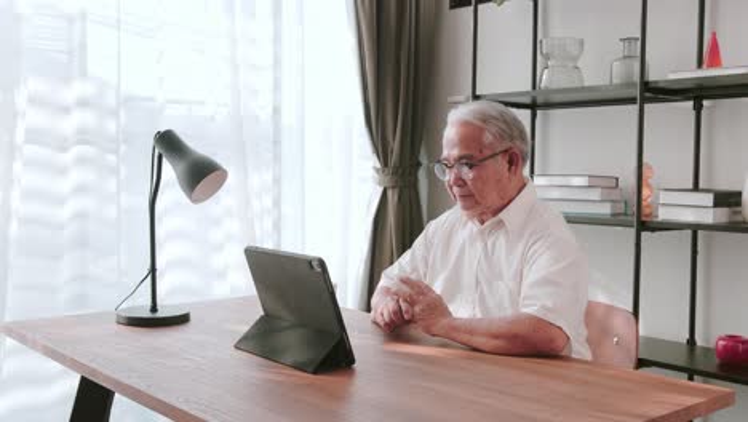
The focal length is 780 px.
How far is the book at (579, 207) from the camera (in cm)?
296.1
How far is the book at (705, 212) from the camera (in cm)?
260.0
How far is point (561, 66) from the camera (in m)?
3.080
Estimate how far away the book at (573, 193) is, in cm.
296.1
